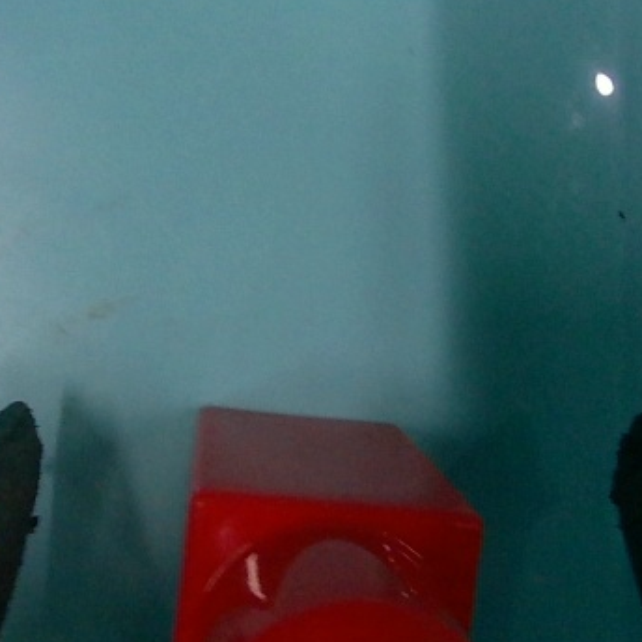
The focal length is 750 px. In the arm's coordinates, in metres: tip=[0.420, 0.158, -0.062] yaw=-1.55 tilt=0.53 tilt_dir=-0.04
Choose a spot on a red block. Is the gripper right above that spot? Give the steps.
Red block: pixel (321, 545)
Going straight down, the gripper lands at: (320, 437)
Offset right in the picture ≈ -0.002 m
Offset up in the picture ≈ -0.006 m
Picture right, in the arm's axes = (cos(yaw), sin(yaw)) = (cos(-1.55), sin(-1.55)) = (0.021, -1.000)
Picture up, in the arm's axes = (-sin(yaw), cos(yaw)) = (1.000, 0.021)
Move = offset right * picture right + offset up * picture up = -0.002 * (0.021, -1.000) + (-0.006) * (1.000, 0.021) = (-0.006, 0.002) m
Goal = tip + move = (0.420, 0.158) + (-0.006, 0.002) = (0.414, 0.160) m
Length of the move = sqrt((-0.006)^2 + 0.002^2) = 0.006 m
Lined up (within 0.02 m)? 0.006 < 0.02, so yes
